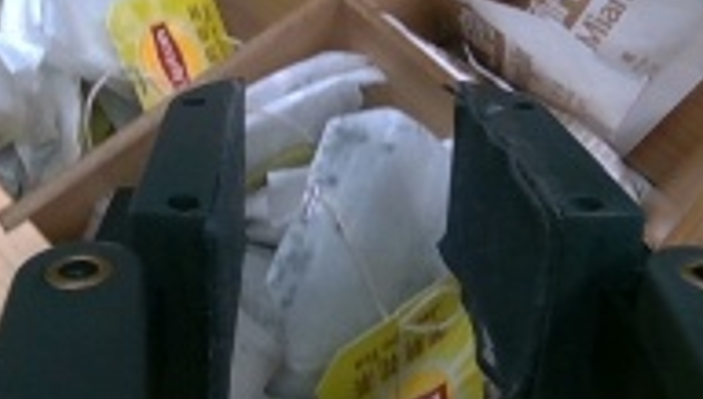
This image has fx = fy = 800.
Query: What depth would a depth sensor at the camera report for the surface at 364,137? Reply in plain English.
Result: That's 111mm.
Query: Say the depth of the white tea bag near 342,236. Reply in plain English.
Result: About 107mm from the camera.
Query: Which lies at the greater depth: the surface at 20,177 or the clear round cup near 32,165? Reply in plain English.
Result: This photo doesn't show any clear round cup.
